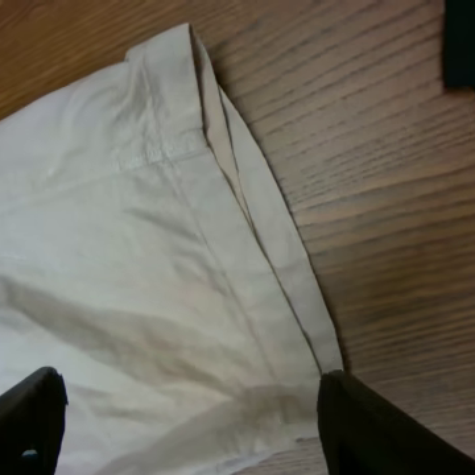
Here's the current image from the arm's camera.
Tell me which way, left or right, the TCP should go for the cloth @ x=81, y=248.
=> To grasp the cloth @ x=81, y=248, the jaws have to slide left.
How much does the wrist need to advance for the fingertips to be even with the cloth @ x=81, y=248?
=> In the pointing direction, the distance still to close between the jaws and the cloth @ x=81, y=248 is 0.212 m.
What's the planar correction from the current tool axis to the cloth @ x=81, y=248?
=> The alignment correction needed for the cloth @ x=81, y=248 in the gripper's frame is 0.082 m left and 0.069 m down.
